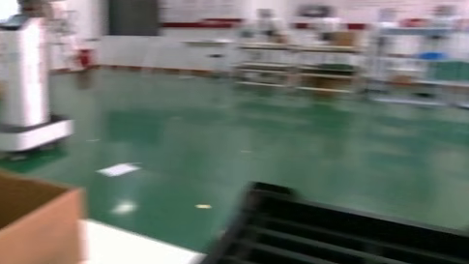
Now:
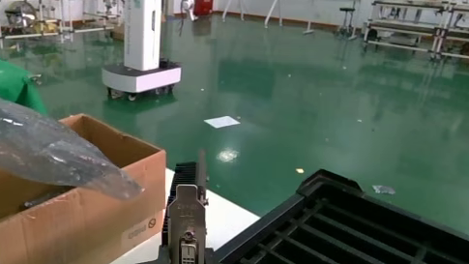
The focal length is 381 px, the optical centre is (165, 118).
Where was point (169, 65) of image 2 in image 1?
[57, 118]
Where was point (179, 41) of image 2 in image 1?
[62, 95]
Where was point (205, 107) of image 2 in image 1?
[97, 158]
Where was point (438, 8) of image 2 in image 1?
[288, 50]
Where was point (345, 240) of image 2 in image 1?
[300, 251]
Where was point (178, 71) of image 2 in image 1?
[68, 123]
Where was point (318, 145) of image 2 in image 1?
[214, 180]
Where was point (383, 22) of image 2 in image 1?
[247, 64]
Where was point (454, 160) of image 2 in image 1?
[326, 175]
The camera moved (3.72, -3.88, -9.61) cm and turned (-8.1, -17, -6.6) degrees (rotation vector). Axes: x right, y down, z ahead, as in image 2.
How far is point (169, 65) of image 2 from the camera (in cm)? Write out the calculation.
Same point in image 1: (57, 118)
Lens distortion: small
Corrected for the turn = (57, 118) rotated by (8.1, 17, 6.6) degrees = (176, 59)
Shift in x = 176 - 169 = 7 px, too small to triangulate
Depth: about 370.4 cm
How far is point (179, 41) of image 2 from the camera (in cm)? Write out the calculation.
Same point in image 1: (62, 95)
Lens distortion: small
Corrected for the turn = (62, 95) rotated by (8.1, 17, 6.6) degrees = (183, 36)
Shift in y = 36 - 41 = -5 px, too small to triangulate
Depth: about 634.6 cm
